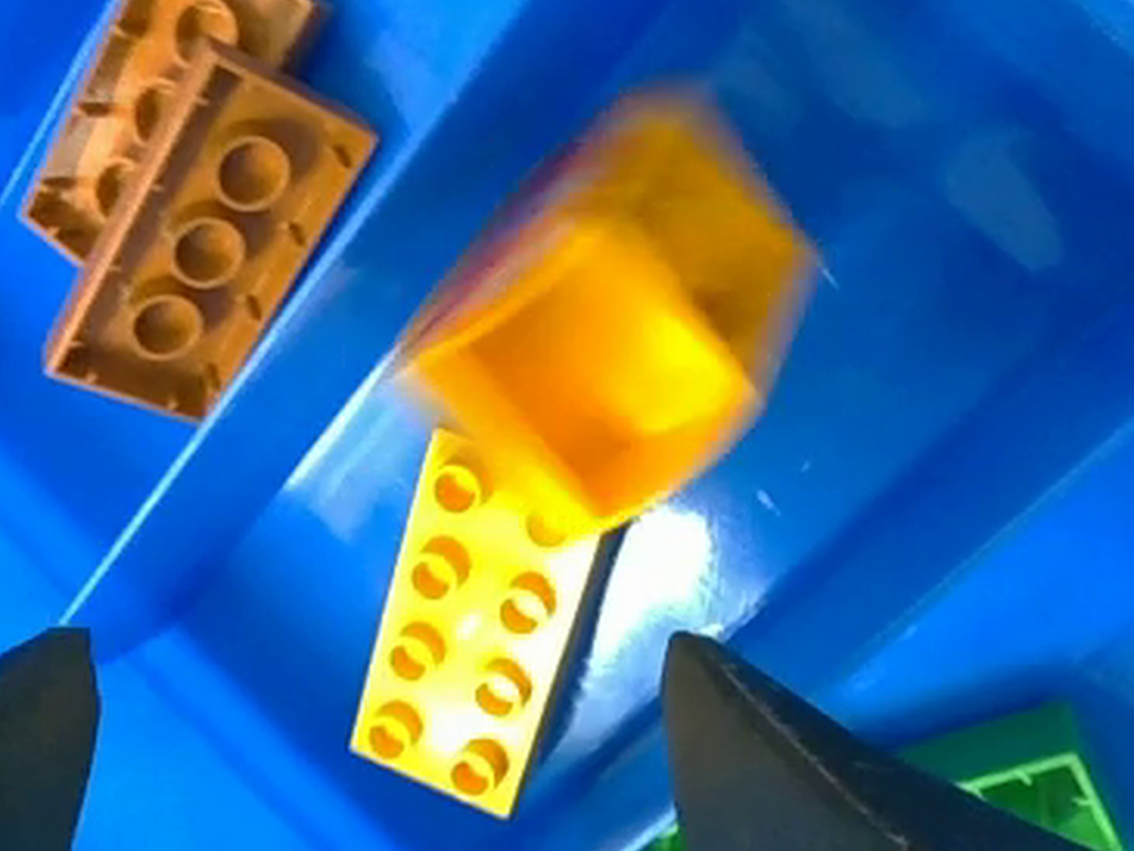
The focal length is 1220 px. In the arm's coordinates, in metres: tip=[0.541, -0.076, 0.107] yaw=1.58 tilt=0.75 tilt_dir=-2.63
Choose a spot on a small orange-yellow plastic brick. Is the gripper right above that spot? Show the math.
Small orange-yellow plastic brick: at (489, 591)
Where the gripper would land: (531, 550)
Error right in the picture ≈ -0.007 m
Error up in the picture ≈ -0.009 m
Picture right, in the arm's axes = (cos(yaw), sin(yaw)) = (cos(1.58), sin(1.58)) = (-0.009, 1.000)
Picture up, in the arm's axes = (-sin(yaw), cos(yaw)) = (-1.000, -0.009)
Move = error right * picture right + error up * picture up = -0.007 * (-0.009, 1.000) + (-0.009) * (-1.000, -0.009) = (0.009, -0.007) m
New position = tip + move = (0.541, -0.076) + (0.009, -0.007) = (0.550, -0.083) m
Length of the move = sqrt(0.009^2 + (-0.007)^2) = 0.011 m
Lined up (within 0.02 m)? 0.011 < 0.02, so yes
